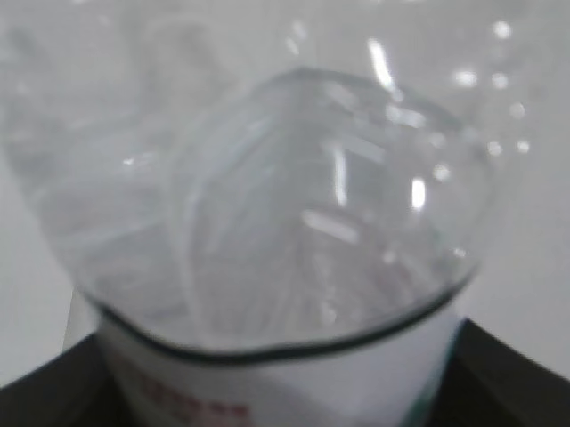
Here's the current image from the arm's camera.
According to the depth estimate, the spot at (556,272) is 33.0 centimetres from the camera.
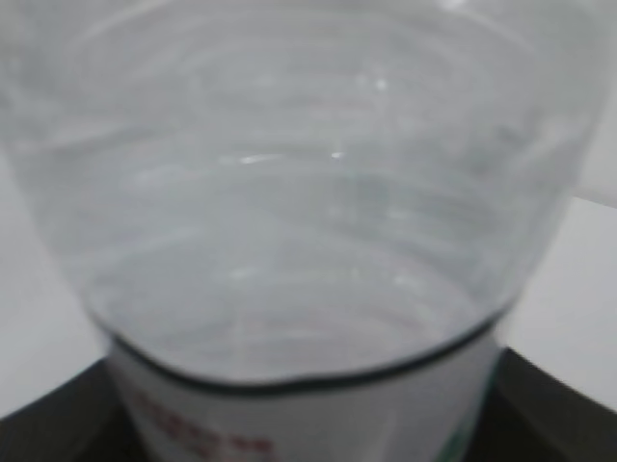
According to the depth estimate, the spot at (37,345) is 26.0 centimetres from the camera.
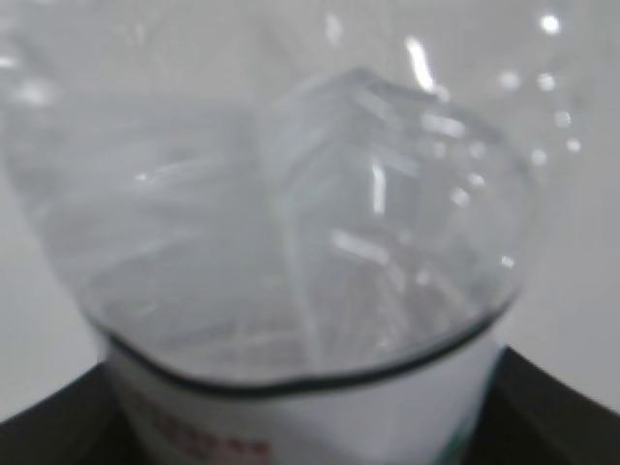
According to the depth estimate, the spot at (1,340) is 30.4 centimetres from the camera.
